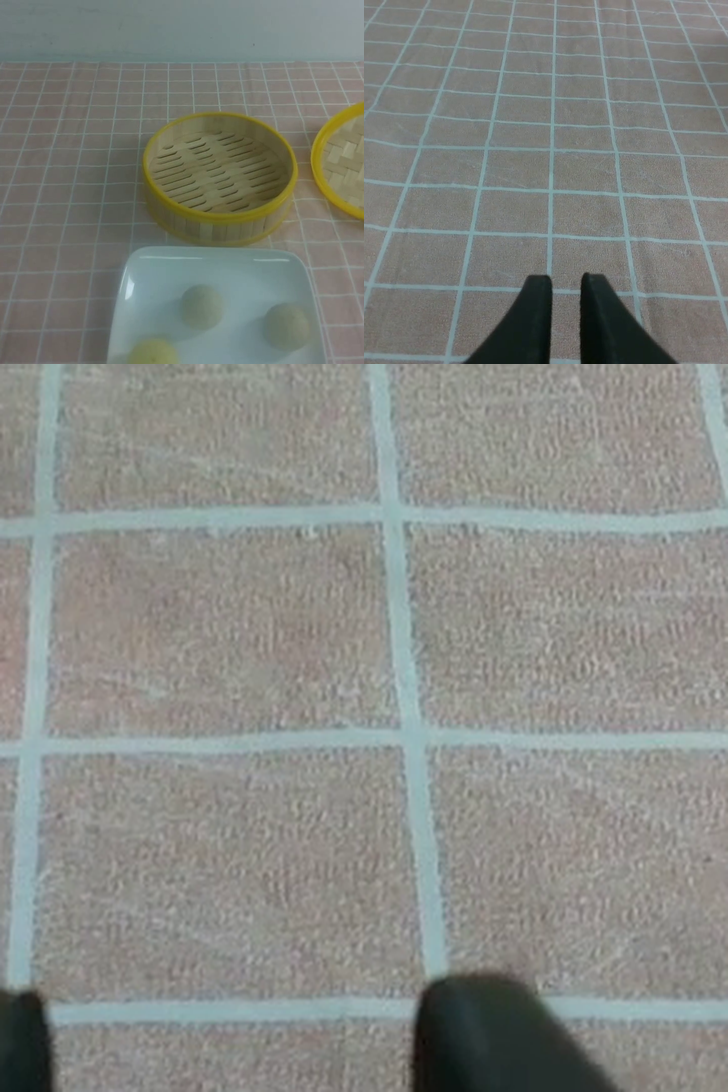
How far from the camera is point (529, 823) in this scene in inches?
10.96

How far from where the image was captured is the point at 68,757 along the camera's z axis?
0.925ft

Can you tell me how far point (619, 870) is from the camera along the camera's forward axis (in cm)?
27.4

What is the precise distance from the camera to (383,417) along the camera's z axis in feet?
1.08

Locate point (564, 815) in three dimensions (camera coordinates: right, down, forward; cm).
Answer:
(2.4, 1.0, 27.9)

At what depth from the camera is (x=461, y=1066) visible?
0.344ft

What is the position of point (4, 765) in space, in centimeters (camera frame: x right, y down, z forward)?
(-4.5, 0.5, 28.0)

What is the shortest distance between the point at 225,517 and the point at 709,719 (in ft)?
0.23

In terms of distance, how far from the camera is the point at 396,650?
296 millimetres

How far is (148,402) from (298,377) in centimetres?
2.3

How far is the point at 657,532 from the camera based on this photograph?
314 millimetres

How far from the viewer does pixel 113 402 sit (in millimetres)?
327

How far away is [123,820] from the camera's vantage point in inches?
10.85

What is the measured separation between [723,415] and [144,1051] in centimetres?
13.5

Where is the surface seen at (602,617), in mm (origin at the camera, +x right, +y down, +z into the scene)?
(31, -15, 302)
